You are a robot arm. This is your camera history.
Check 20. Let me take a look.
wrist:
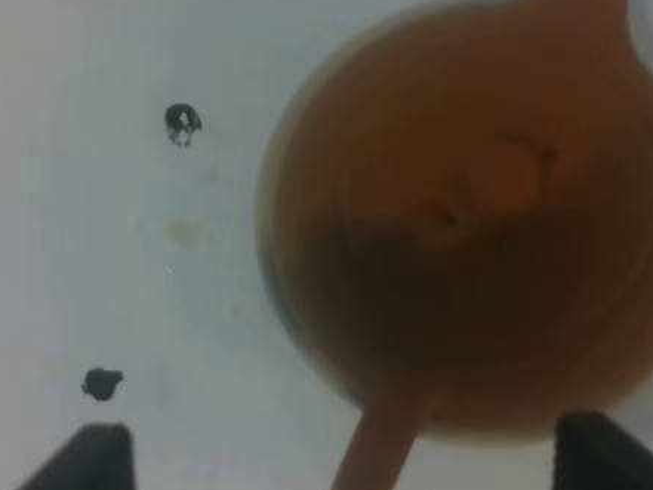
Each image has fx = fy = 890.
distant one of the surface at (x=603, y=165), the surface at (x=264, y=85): the surface at (x=264, y=85)
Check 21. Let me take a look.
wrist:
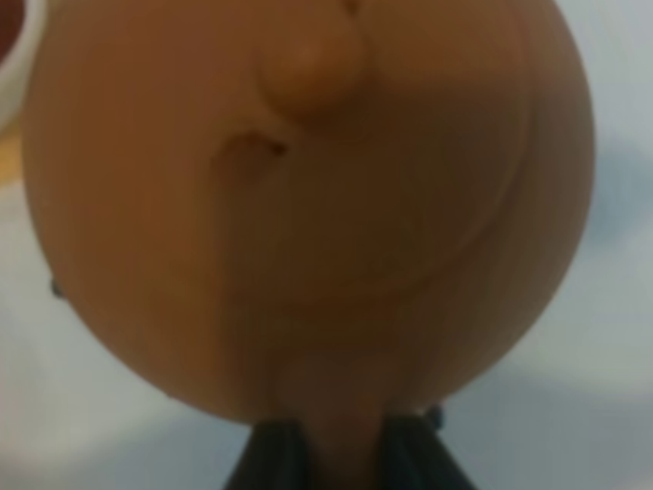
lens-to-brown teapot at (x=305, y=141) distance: 14.2 cm
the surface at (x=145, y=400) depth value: 21.6 cm
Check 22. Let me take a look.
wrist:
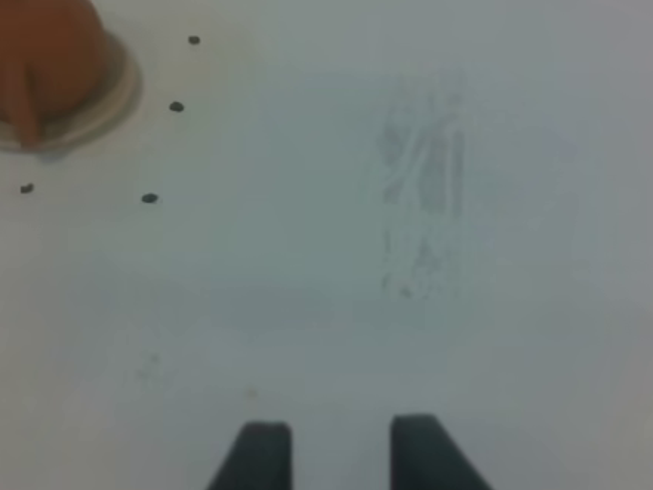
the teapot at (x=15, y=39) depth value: 45.1 cm
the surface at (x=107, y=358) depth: 40.9 cm
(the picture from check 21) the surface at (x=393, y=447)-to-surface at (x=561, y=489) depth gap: 15.4 cm
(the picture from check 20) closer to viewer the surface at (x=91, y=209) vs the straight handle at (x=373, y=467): the straight handle at (x=373, y=467)
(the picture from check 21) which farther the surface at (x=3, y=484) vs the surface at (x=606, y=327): the surface at (x=606, y=327)
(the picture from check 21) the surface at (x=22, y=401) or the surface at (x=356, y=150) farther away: the surface at (x=22, y=401)
